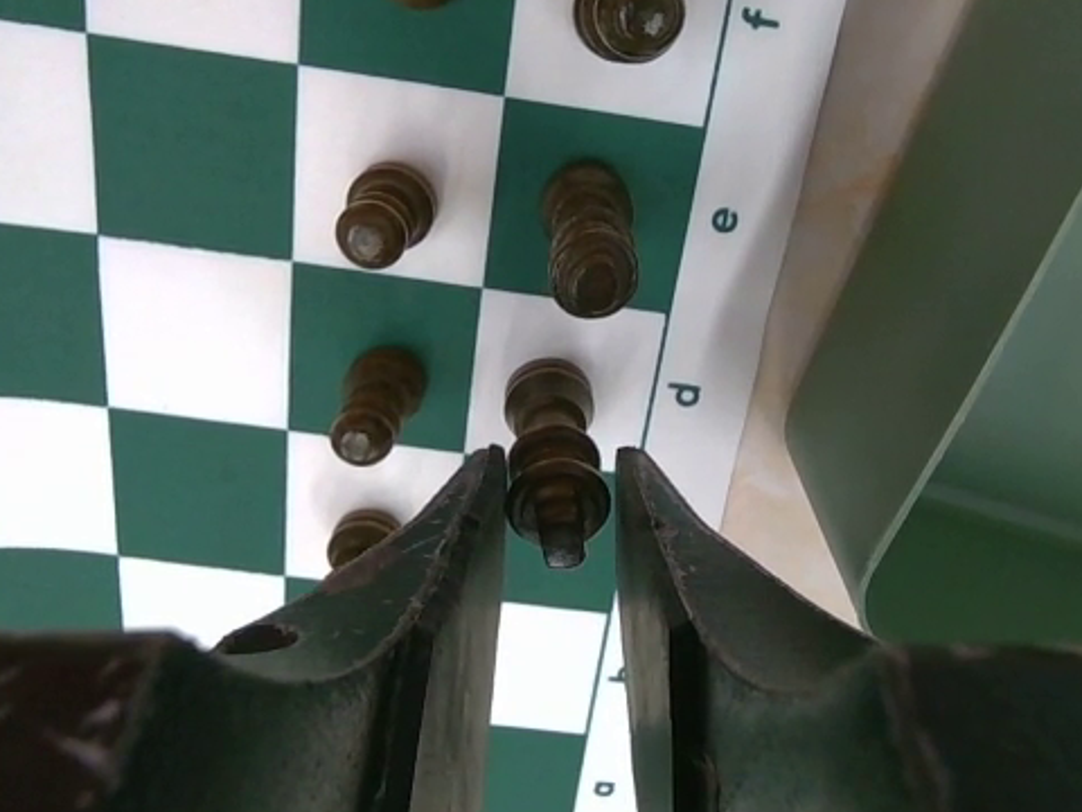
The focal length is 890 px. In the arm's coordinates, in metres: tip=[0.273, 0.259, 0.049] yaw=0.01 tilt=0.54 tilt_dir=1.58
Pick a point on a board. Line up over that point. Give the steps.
Board: pixel (140, 64)
Spot straight below the gripper: (561, 467)
Gap right in the picture ≈ -0.075 m
Gap up in the picture ≈ 0.063 m
Picture right, in the arm's axes = (cos(yaw), sin(yaw)) = (cos(0.01), sin(0.01)) = (1.000, 0.010)
Picture up, in the arm's axes = (-sin(yaw), cos(yaw)) = (-0.010, 1.000)
Move = gap right × picture right + gap up × picture up = -0.075 × (1.000, 0.010) + 0.063 × (-0.010, 1.000) = (-0.076, 0.062) m
New position = tip + move = (0.273, 0.259) + (-0.076, 0.062) = (0.197, 0.321) m
Length of the move = √((-0.076)² + 0.062²) = 0.098 m
Lined up before the move (within 0.02 m)? 0.098 ≥ 0.02, so no
